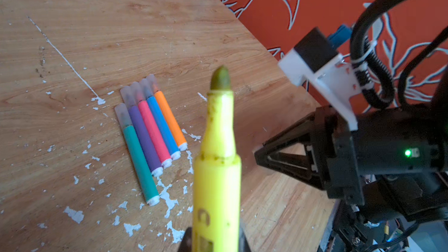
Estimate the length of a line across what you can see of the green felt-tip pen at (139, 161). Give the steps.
True size ≈ 13.5 cm
Endpoints: (119, 104), (154, 204)
Apparent size = √((154 − 119)² + (204 − 104)²) = 106 px
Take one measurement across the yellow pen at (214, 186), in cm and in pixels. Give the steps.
True size ≈ 1.4 cm
Endpoints: (193, 186), (239, 188)
Apparent size = √((239 − 193)² + (188 − 186)²) = 46 px
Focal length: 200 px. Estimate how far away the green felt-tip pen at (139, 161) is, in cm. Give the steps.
Distance = focal length × true size ÷ apparent size = 200 × 13.5 ÷ 106 = 25.5 cm
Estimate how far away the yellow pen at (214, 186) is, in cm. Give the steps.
Distance = focal length × true size ÷ apparent size = 200 × 1.4 ÷ 46 = 6.1 cm
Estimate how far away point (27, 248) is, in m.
0.171
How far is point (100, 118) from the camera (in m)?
0.266
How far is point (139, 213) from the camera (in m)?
0.224
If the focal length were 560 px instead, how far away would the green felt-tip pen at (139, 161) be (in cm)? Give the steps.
Distance = focal length × true size ÷ apparent size = 560 × 13.5 ÷ 106 = 71.3 cm
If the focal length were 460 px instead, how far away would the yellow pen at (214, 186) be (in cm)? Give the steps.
Distance = focal length × true size ÷ apparent size = 460 × 1.4 ÷ 46 = 14.0 cm
